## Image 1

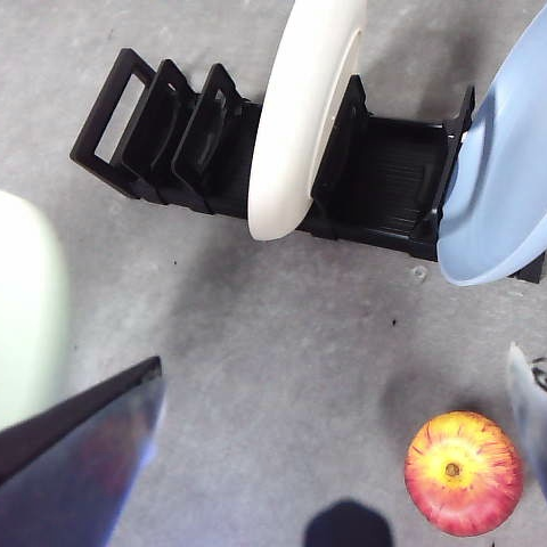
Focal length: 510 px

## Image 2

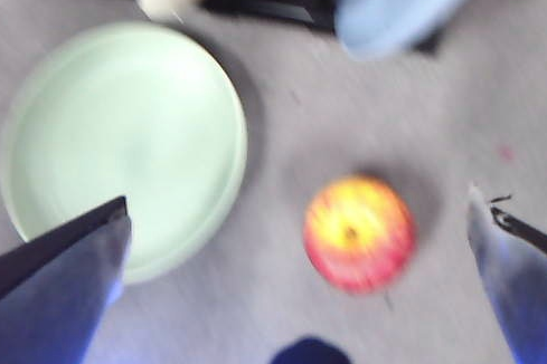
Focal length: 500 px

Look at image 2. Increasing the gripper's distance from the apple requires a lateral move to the left.
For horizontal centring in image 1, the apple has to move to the left.
